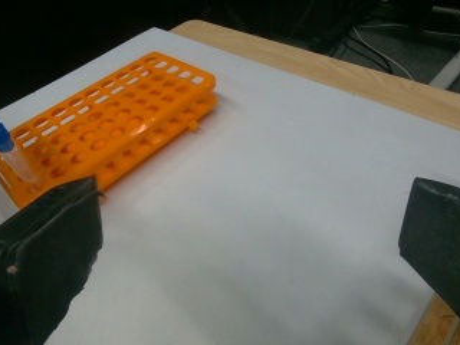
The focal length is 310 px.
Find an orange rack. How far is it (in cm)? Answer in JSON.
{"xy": [94, 135], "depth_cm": 32.5}
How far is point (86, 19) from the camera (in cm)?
93.3
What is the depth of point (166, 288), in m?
0.25
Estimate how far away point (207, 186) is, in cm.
31.9
